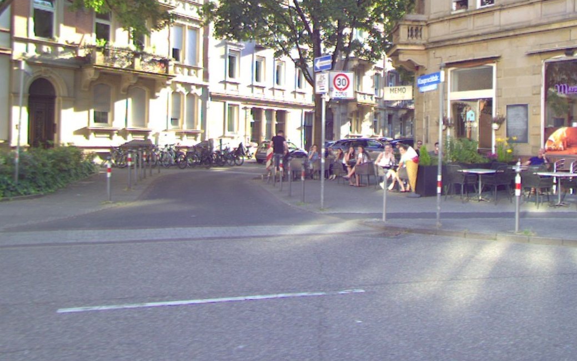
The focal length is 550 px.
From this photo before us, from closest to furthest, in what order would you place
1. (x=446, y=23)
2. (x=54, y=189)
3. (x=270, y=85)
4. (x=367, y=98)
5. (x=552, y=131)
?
(x=54, y=189), (x=552, y=131), (x=446, y=23), (x=270, y=85), (x=367, y=98)

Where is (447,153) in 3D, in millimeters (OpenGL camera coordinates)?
(4405, 712, -14908)

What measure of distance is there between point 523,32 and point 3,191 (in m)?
14.7

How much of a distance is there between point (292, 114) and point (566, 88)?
26776 millimetres

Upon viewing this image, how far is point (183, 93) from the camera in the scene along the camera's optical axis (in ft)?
106

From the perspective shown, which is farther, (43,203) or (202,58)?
(202,58)

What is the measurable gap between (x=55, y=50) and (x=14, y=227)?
60.9 feet

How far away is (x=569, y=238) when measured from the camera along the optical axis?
8.60m

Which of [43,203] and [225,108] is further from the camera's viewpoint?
[225,108]

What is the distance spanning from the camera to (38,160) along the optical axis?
14.0 metres

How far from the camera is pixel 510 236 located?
8.93 meters

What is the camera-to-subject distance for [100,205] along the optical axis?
11445 millimetres

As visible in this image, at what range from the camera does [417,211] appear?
11.3 metres

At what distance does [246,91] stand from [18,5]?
15349 mm

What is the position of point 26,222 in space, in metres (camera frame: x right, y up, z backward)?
(-4.35, -0.66, -9.45)

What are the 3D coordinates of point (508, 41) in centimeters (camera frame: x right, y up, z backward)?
(695, 417, -1662)

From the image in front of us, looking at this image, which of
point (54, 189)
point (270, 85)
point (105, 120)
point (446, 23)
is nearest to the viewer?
point (54, 189)

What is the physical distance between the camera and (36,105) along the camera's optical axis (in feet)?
82.8

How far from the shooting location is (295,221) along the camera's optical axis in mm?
10431

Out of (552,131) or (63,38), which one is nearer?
(552,131)

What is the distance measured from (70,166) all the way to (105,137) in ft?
38.9

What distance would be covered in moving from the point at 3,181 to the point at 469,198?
10551mm

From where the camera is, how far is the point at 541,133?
16.0m
